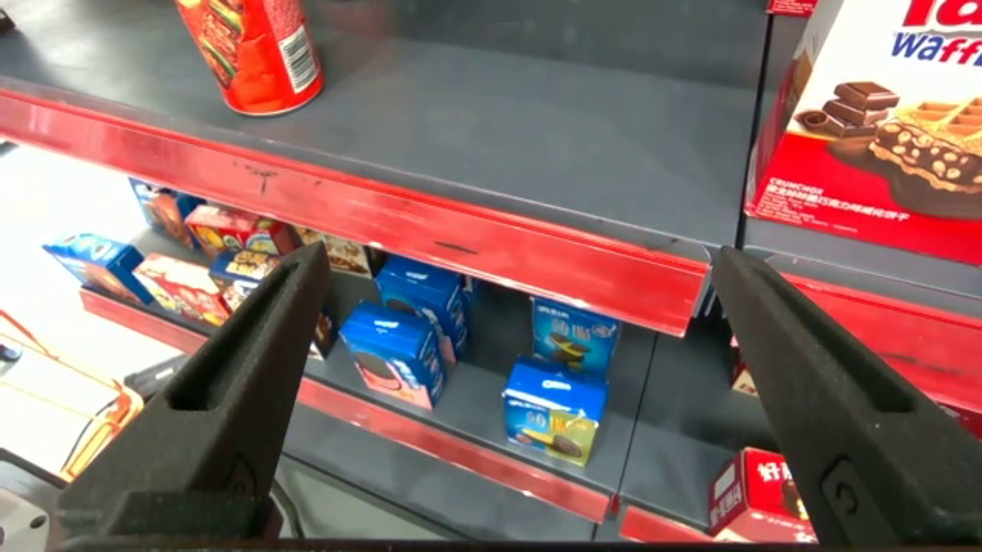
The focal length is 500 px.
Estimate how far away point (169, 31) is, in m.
0.42
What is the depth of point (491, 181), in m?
0.27
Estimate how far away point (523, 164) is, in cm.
28.1
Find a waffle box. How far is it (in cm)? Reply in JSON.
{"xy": [390, 338], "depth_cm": 55.8}
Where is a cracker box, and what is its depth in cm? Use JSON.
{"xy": [554, 397], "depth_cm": 49.4}
